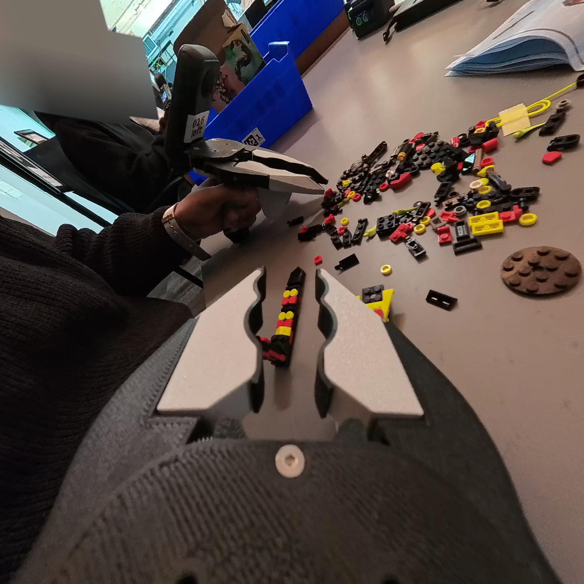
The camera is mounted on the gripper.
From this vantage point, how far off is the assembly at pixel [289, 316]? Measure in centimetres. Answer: 22.2 cm.
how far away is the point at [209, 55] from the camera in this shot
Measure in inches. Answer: 9.1 in.
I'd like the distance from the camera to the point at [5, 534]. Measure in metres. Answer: 0.135 m.
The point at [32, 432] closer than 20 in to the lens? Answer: Yes.
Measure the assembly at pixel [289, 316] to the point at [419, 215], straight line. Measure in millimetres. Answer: 139 mm.
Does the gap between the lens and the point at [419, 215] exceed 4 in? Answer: Yes.
